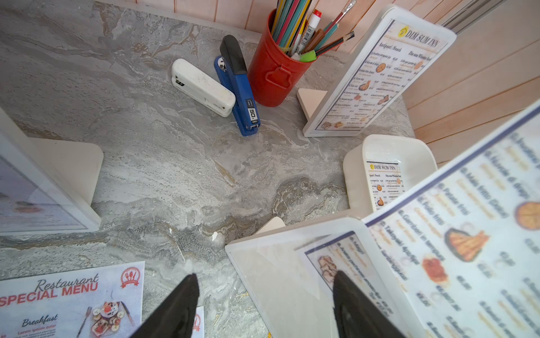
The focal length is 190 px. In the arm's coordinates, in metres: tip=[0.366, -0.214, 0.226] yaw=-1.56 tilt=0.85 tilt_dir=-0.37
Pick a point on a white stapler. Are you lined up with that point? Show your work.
White stapler: at (201, 87)
Spot straight below the gripper: (210, 251)
Offset right in the picture ≈ -0.037 m
Offset up in the picture ≈ 0.225 m
Picture right, in the arm's axes = (cos(yaw), sin(yaw)) = (cos(-1.56), sin(-1.56)) = (0.011, -1.000)
Picture up, in the arm's axes = (-sin(yaw), cos(yaw)) = (1.000, 0.011)
Move = offset right × picture right + offset up × picture up = -0.037 × (0.011, -1.000) + 0.225 × (1.000, 0.011) = (0.225, 0.039) m
Goal = tip + move = (0.366, -0.214) + (0.225, 0.039) = (0.591, -0.175) m
Length of the move = √(0.225² + 0.039²) = 0.228 m
Lined up (within 0.02 m)? 0.228 ≥ 0.02, so no
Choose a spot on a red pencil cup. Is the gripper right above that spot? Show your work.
Red pencil cup: at (274, 73)
Spot straight below the gripper: (210, 251)
Offset right in the picture ≈ 0.068 m
Offset up in the picture ≈ 0.249 m
Picture right, in the arm's axes = (cos(yaw), sin(yaw)) = (cos(-1.56), sin(-1.56)) = (0.011, -1.000)
Picture up, in the arm's axes = (-sin(yaw), cos(yaw)) = (1.000, 0.011)
Move = offset right × picture right + offset up × picture up = 0.068 × (0.011, -1.000) + 0.249 × (1.000, 0.011) = (0.250, -0.065) m
Goal = tip + move = (0.366, -0.214) + (0.250, -0.065) = (0.616, -0.279) m
Length of the move = √(0.250² + (-0.065)²) = 0.258 m
Lined up (within 0.02 m)? 0.258 ≥ 0.02, so no
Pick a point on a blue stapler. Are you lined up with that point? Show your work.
Blue stapler: at (240, 93)
Spot straight below the gripper: (210, 251)
Offset right in the picture ≈ 0.022 m
Offset up in the picture ≈ 0.228 m
Picture right, in the arm's axes = (cos(yaw), sin(yaw)) = (cos(-1.56), sin(-1.56)) = (0.011, -1.000)
Picture up, in the arm's axes = (-sin(yaw), cos(yaw)) = (1.000, 0.011)
Move = offset right × picture right + offset up × picture up = 0.022 × (0.011, -1.000) + 0.228 × (1.000, 0.011) = (0.228, -0.019) m
Goal = tip + move = (0.366, -0.214) + (0.228, -0.019) = (0.594, -0.233) m
Length of the move = √(0.228² + (-0.019)²) = 0.229 m
Lined up (within 0.02 m)? 0.229 ≥ 0.02, so no
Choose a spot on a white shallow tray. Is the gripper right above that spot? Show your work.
White shallow tray: at (357, 163)
Spot straight below the gripper: (210, 251)
Offset right in the picture ≈ 0.254 m
Offset up in the picture ≈ 0.141 m
Picture right, in the arm's axes = (cos(yaw), sin(yaw)) = (cos(-1.56), sin(-1.56)) = (0.011, -1.000)
Picture up, in the arm's axes = (-sin(yaw), cos(yaw)) = (1.000, 0.011)
Move = offset right × picture right + offset up × picture up = 0.254 × (0.011, -1.000) + 0.141 × (1.000, 0.011) = (0.144, -0.252) m
Goal = tip + move = (0.366, -0.214) + (0.144, -0.252) = (0.510, -0.466) m
Length of the move = √(0.144² + (-0.252)²) = 0.290 m
Lined up (within 0.02 m)? 0.290 ≥ 0.02, so no
